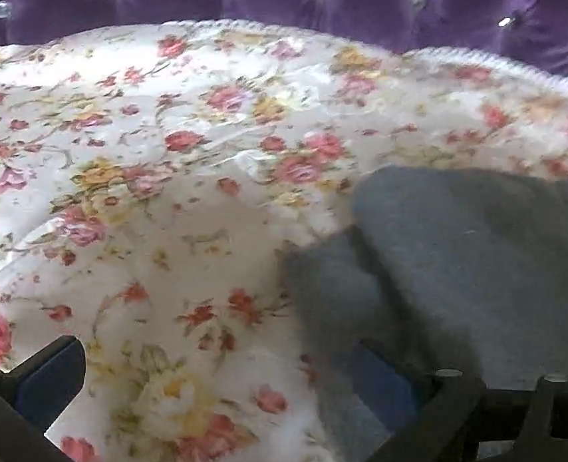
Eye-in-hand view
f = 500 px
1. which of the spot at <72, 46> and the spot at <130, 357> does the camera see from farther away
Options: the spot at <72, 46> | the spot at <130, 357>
the spot at <72, 46>
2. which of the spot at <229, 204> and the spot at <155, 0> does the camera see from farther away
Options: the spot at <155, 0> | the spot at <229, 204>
the spot at <155, 0>
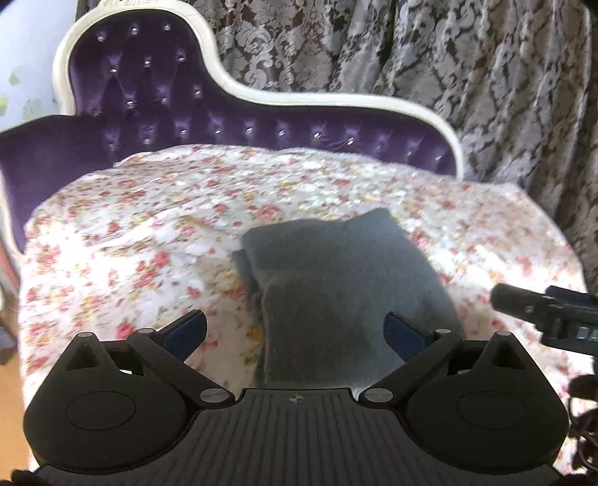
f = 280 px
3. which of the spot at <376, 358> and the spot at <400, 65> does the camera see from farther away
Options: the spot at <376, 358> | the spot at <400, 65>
the spot at <400, 65>
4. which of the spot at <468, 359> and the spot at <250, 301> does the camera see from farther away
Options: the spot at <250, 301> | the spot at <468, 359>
the spot at <250, 301>
